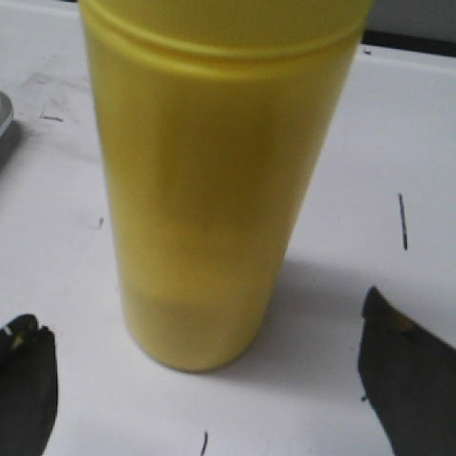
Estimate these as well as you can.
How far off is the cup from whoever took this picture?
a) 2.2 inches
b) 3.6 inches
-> b
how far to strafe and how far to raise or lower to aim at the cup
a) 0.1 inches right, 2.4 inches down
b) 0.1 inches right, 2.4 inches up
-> b
